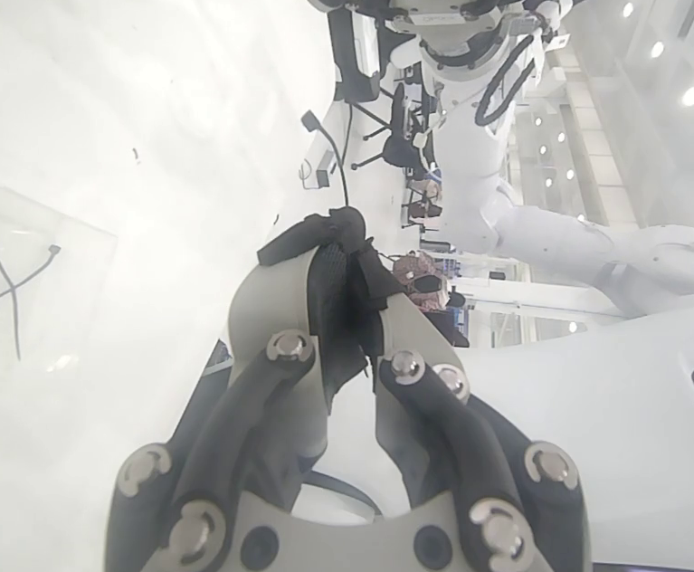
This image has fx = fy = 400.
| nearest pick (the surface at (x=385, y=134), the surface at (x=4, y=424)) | The surface at (x=4, y=424) |
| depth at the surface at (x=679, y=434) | 13.9 inches |
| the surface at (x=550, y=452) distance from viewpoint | 3.0 inches |
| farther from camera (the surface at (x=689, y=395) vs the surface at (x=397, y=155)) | The surface at (x=397, y=155) |
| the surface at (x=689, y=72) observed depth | 167.5 inches |
